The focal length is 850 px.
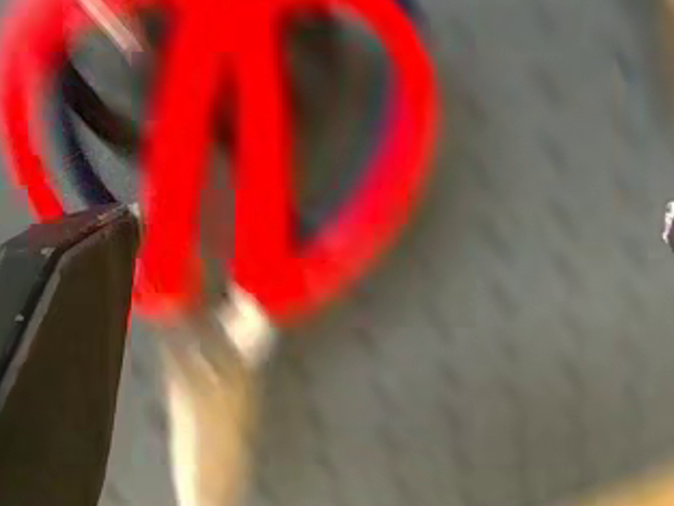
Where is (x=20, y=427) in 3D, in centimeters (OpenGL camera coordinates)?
(-2.6, -1.4, -7.0)

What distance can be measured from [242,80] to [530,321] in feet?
0.51

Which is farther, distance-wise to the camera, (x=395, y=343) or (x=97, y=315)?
(x=395, y=343)

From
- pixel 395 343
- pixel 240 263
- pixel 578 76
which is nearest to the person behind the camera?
pixel 240 263

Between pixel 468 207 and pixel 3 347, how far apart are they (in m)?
0.20

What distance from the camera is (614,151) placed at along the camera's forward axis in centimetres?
25.8

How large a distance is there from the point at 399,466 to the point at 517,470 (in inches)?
1.98

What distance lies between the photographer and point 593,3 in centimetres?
22.6

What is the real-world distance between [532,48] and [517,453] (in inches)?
6.60

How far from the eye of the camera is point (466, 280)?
0.28 meters

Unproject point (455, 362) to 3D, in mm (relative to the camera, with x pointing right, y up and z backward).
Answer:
(40, -37, -296)

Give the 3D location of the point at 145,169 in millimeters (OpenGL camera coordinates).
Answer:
(-48, 21, -210)

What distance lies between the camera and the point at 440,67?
227 millimetres

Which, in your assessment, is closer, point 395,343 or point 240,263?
point 240,263

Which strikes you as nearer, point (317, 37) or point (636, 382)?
point (317, 37)

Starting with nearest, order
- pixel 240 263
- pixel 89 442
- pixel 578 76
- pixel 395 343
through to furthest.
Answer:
pixel 89 442
pixel 240 263
pixel 578 76
pixel 395 343

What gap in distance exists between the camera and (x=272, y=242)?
198mm

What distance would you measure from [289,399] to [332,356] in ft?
0.07

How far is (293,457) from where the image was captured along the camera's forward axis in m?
0.30

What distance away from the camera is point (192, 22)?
0.17 m

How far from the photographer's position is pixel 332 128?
22.9cm

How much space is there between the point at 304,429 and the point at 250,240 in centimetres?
11.9

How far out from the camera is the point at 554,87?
0.785 feet
